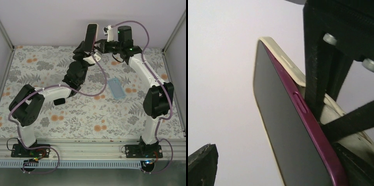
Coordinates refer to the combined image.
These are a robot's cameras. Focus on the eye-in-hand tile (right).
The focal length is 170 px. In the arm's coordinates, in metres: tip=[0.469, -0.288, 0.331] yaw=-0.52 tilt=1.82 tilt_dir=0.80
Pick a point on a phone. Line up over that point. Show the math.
Phone: pixel (278, 124)
Spot straight below the gripper: (301, 182)
Error right in the image ≈ 0.008 m, ignoring height (the point only appears left of the landing spot because of the viewpoint)
Error up in the image ≈ 0.041 m
Image right, in the arm's axes = (cos(yaw), sin(yaw)) = (cos(-0.52), sin(-0.52)) = (0.868, -0.497)
Image up, in the arm's axes = (-sin(yaw), cos(yaw)) = (0.497, 0.868)
Move = error right · image right + error up · image up = 0.008 · (0.868, -0.497) + 0.041 · (0.497, 0.868) = (0.027, 0.032) m
New position = tip + move = (0.469, -0.288) + (0.027, 0.032) = (0.496, -0.256) m
Distance to move = √(0.027² + 0.032²) = 0.042 m
Already lined up (within 0.02 m)? 0.042 ≥ 0.02, so no
